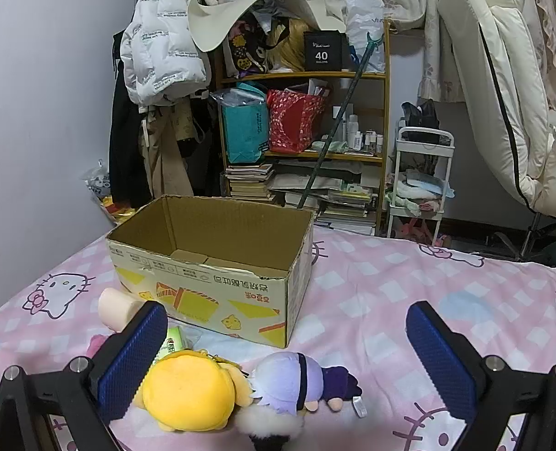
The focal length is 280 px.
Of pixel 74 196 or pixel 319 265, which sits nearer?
pixel 319 265

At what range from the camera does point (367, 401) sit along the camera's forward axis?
240 mm

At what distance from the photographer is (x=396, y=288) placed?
1.255 ft

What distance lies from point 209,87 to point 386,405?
120.4 cm

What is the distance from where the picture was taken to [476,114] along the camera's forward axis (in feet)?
2.425

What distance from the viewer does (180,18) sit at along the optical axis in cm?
79.7

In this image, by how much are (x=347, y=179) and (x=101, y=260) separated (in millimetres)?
984

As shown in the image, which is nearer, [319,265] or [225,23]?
[319,265]

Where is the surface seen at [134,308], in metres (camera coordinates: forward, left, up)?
(0.282, 0.164, -0.094)

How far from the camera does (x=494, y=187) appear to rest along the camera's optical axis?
42.85 inches

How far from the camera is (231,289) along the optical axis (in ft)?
0.916

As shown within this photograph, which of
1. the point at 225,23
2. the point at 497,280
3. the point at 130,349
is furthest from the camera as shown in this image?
the point at 225,23

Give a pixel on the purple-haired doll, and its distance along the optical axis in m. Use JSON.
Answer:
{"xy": [288, 382], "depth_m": 0.222}

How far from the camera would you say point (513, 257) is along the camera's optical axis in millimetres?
859

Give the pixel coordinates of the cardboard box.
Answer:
(215,265)

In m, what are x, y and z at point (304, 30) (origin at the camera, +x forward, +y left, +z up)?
(0.915, -0.099, 0.761)

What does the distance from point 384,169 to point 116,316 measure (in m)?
0.994

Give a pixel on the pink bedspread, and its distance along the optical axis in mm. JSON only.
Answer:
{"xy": [380, 284], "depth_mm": 395}

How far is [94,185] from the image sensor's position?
3.568 feet
